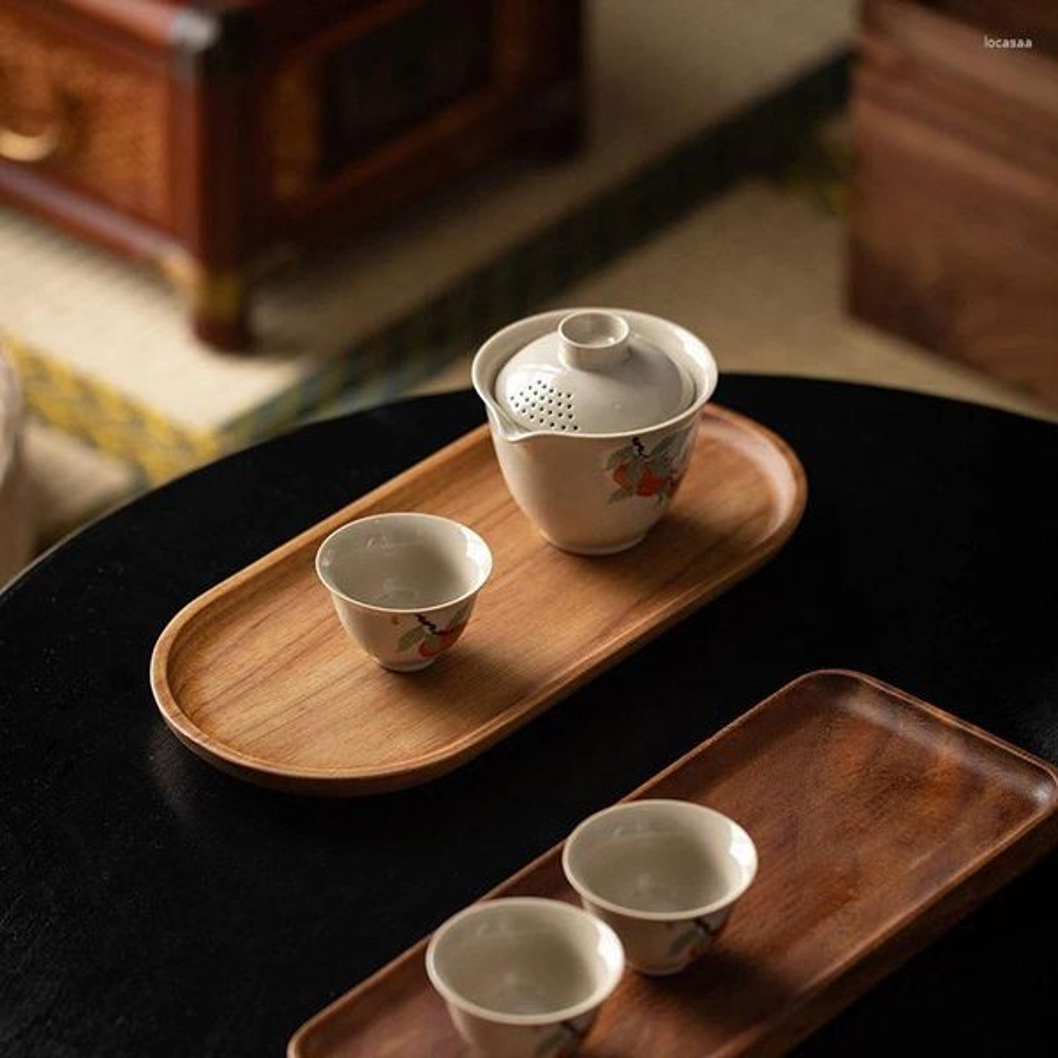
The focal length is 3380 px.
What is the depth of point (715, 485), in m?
1.405
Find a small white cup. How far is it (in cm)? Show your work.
Pixel: (660, 877)
Opposite edges: (563, 849), (737, 898)
Apparent size = sqrt((737 - 563)^2 + (898 - 849)^2) = 181 px
Real size ≈ 6.3 cm
Distance = focal length * real size / apparent size = 3380 * 6.3 / 181 = 117.6 cm
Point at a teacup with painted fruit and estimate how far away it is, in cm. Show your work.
Pixel: (404, 584)
Opposite edges: (316, 572), (476, 593)
Apparent size = sqrt((476 - 316)^2 + (593 - 572)^2) = 161 px
Real size ≈ 6.3 cm
Distance = focal length * real size / apparent size = 3380 * 6.3 / 161 = 132.3 cm
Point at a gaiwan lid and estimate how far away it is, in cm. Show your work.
Pixel: (593, 379)
Opposite edges: (496, 379), (692, 379)
Apparent size = 692 - 496 = 196 px
Real size ≈ 7.6 cm
Distance = focal length * real size / apparent size = 3380 * 7.6 / 196 = 131.1 cm
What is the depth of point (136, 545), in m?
1.385
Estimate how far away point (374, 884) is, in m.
1.218
